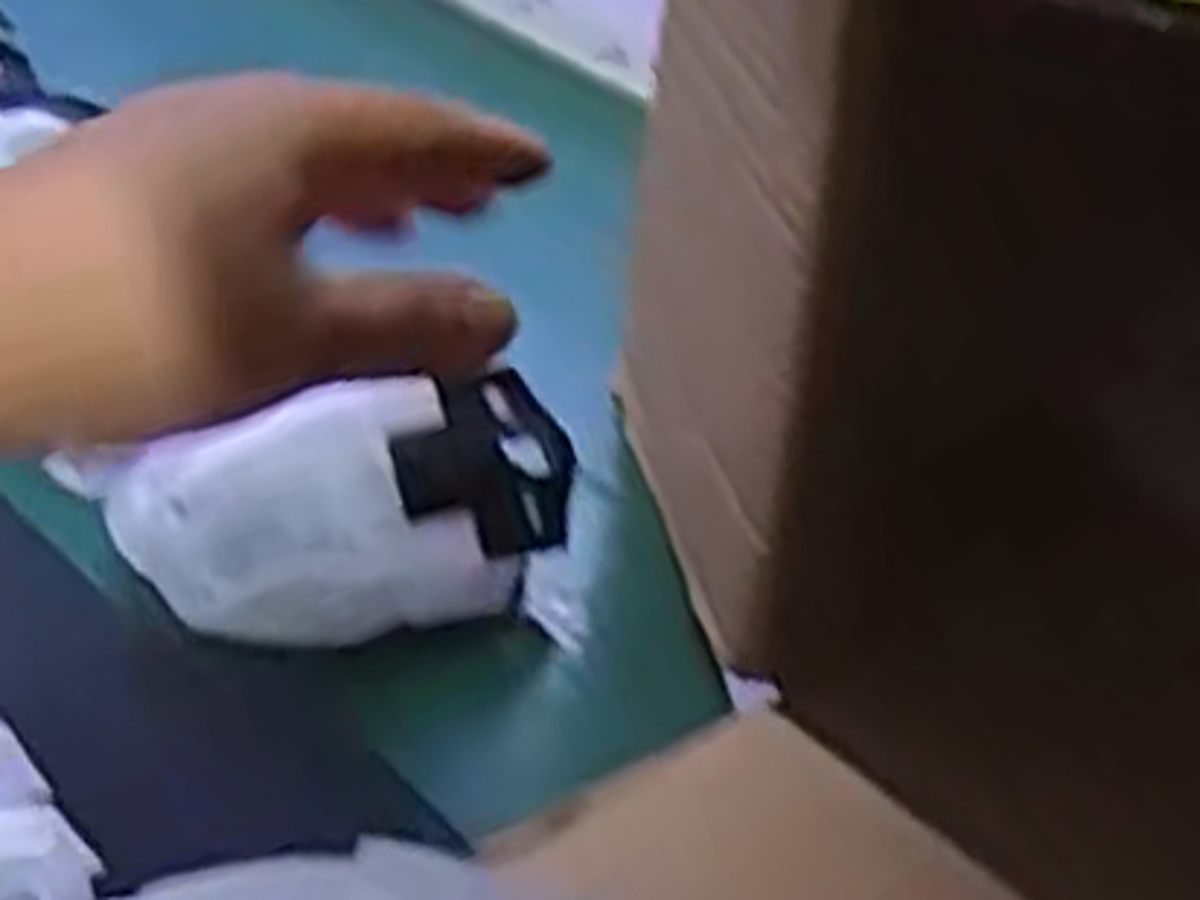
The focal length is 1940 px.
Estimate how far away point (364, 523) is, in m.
0.501
